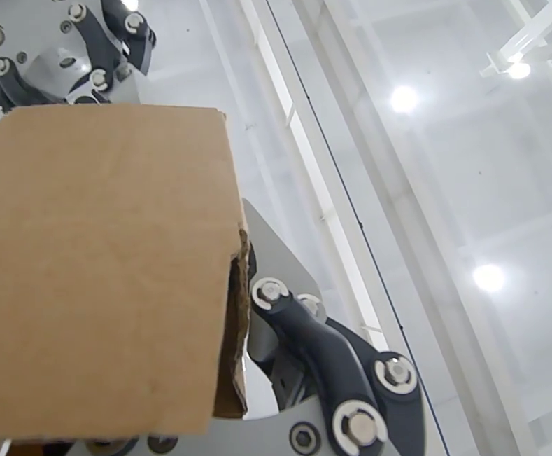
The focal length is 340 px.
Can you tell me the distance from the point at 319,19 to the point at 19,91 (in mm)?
7500

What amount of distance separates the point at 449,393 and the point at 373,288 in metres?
2.626

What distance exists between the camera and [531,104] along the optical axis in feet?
20.879

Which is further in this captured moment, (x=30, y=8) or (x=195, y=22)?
(x=195, y=22)

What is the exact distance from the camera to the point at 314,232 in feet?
21.973

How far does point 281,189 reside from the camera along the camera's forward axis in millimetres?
6991

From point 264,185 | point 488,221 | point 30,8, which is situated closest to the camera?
point 30,8

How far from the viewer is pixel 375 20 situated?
21.753 feet

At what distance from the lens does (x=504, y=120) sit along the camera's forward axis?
636.5 cm

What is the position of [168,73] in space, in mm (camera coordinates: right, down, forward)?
(-2563, -3702, 7540)

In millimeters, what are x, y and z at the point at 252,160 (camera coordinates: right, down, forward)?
(-499, -1484, 7280)

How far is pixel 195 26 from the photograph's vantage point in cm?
760.5

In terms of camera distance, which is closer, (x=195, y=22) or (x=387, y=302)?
(x=387, y=302)

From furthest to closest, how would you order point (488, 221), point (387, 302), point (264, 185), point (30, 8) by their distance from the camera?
point (264, 185)
point (488, 221)
point (387, 302)
point (30, 8)

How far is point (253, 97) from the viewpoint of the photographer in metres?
7.366

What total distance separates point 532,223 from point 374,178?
2674mm

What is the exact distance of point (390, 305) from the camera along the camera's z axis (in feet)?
17.044

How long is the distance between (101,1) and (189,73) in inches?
333.34

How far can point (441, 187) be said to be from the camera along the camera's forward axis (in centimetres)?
615.5

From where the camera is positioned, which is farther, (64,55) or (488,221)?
(488,221)

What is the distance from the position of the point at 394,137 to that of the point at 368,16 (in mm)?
2882

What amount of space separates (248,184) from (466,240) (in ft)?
13.558

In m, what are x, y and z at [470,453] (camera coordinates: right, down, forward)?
(3.322, 3.847, 6.133)
